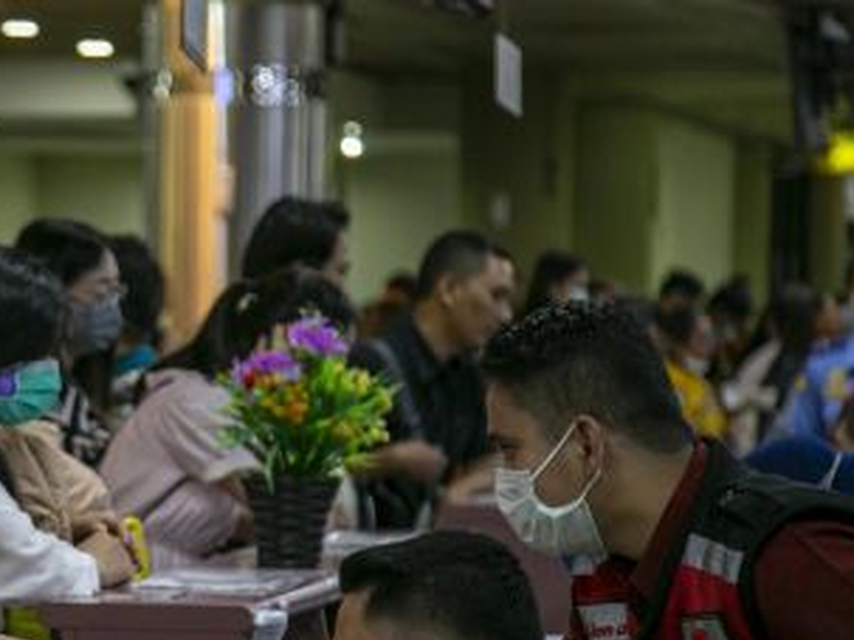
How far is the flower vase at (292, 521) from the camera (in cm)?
679.3
